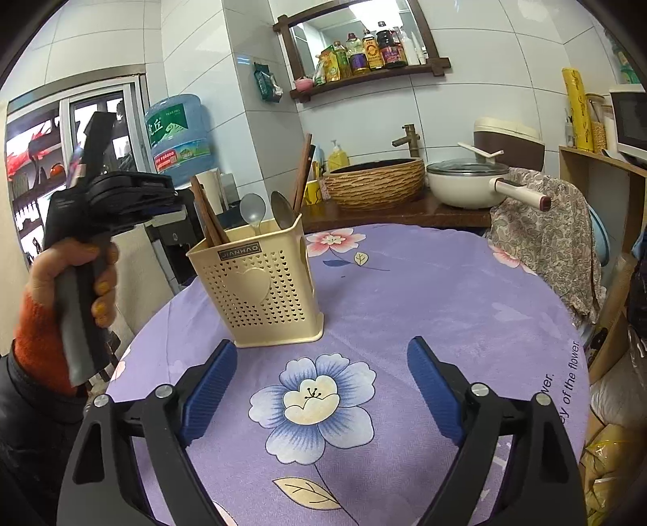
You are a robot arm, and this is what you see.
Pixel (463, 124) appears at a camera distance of 32.3 in.
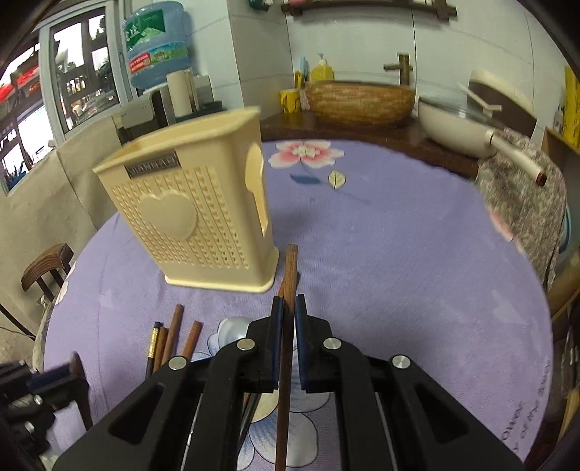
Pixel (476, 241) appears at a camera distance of 8.2 in.
